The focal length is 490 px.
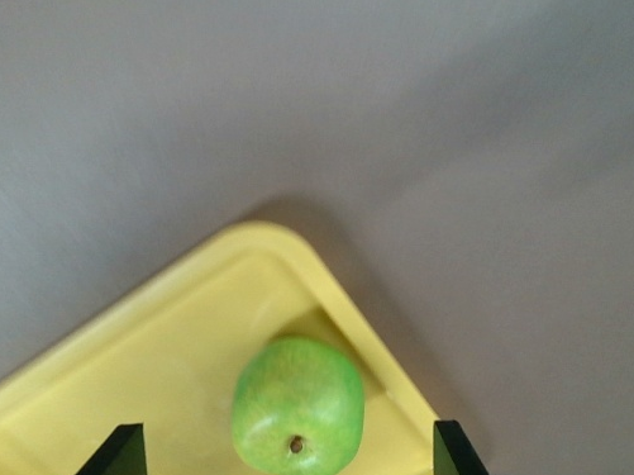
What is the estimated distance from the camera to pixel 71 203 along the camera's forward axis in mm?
284

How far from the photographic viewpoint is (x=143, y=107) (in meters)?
0.264

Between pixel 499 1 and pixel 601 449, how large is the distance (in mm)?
316

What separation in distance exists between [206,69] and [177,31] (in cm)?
2.2

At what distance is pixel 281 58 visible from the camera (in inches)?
10.03

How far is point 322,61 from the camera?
0.837ft

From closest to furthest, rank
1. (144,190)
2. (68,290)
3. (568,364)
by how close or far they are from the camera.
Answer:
(144,190) < (68,290) < (568,364)

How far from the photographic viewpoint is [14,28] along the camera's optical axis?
0.250 metres

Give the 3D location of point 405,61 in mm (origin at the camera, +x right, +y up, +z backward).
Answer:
(46, 91, -255)

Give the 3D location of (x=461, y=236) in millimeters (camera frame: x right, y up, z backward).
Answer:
(86, 1, -289)

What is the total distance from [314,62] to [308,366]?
0.162 m

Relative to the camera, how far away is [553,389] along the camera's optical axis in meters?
0.331

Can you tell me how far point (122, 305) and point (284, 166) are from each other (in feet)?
0.397

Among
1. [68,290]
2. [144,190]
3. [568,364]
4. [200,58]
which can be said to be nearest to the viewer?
[200,58]

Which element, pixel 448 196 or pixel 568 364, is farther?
pixel 568 364

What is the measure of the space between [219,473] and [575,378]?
0.260 meters

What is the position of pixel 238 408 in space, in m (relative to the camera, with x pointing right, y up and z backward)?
(-0.042, -0.092, -0.260)

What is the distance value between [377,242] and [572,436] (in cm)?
21.3

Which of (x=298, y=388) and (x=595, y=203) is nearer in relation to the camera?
(x=298, y=388)

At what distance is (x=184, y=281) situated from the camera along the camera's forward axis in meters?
0.271

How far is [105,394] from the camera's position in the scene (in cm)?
32.2

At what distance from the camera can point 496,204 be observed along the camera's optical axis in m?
0.283
